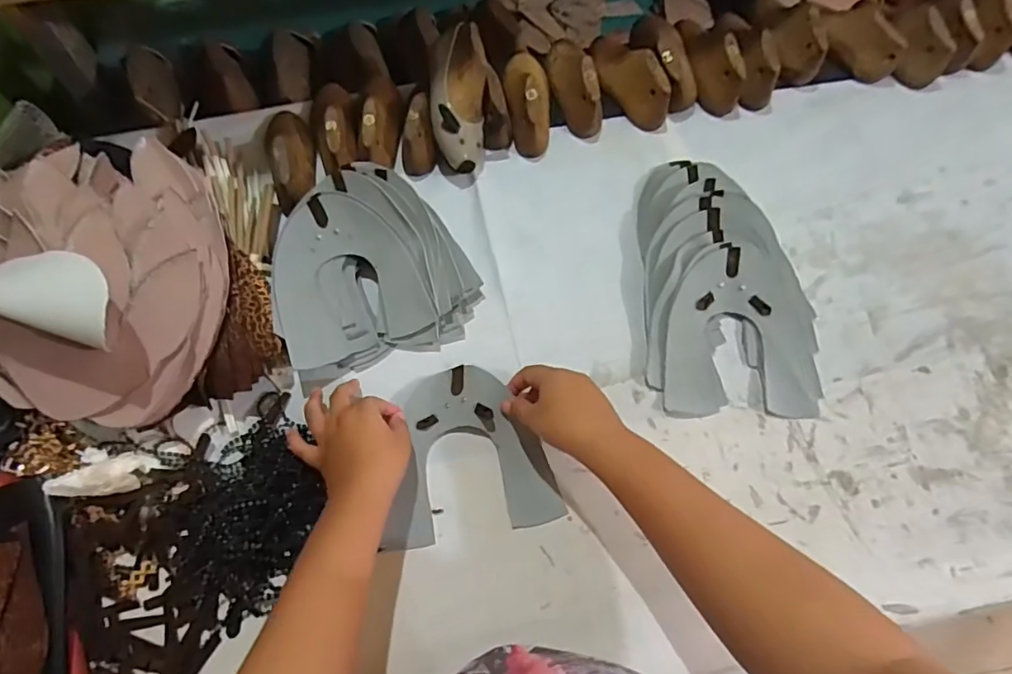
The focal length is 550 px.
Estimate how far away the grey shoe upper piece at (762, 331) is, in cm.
52.9
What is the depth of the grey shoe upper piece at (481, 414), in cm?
50.0
